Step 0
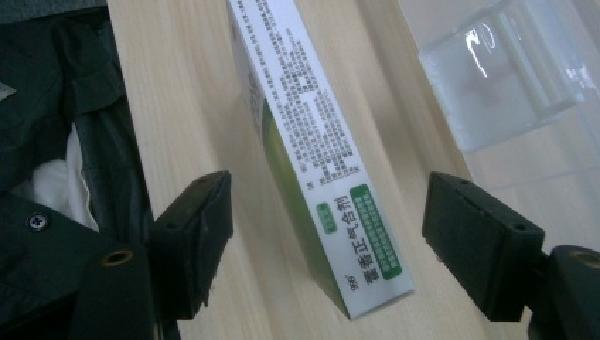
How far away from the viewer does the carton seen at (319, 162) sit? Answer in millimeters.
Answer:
120 millimetres
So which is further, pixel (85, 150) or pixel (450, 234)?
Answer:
pixel (85, 150)
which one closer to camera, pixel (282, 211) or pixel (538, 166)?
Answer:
pixel (282, 211)
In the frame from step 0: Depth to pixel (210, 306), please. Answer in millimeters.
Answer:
188 millimetres
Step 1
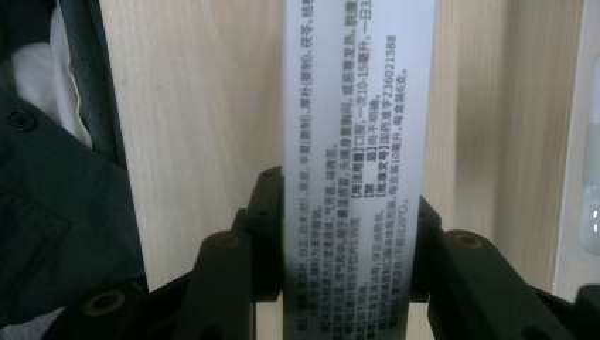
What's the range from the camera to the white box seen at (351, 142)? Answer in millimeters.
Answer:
65 millimetres
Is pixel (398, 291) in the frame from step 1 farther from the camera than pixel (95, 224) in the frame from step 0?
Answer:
nope
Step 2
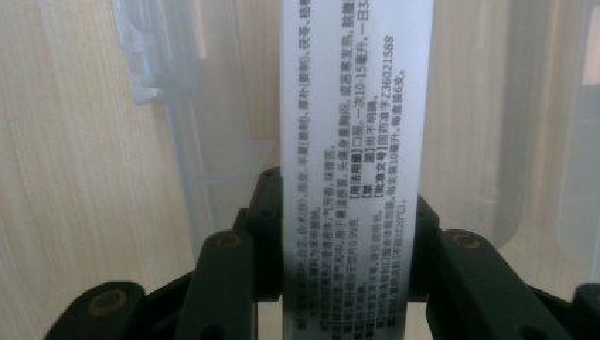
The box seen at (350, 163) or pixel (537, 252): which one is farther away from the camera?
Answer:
pixel (537, 252)
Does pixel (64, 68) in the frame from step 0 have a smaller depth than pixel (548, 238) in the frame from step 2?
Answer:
nope
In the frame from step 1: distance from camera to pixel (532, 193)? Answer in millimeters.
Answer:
167 millimetres
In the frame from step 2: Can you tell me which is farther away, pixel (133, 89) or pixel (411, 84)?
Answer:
pixel (133, 89)
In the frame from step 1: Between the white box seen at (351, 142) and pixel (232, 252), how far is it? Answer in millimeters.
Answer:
36 millimetres
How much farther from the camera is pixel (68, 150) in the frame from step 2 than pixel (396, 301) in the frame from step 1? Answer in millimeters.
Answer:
122 millimetres
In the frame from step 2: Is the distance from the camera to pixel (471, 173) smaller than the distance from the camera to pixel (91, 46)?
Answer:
nope
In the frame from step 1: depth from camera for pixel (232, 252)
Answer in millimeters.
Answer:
68 millimetres
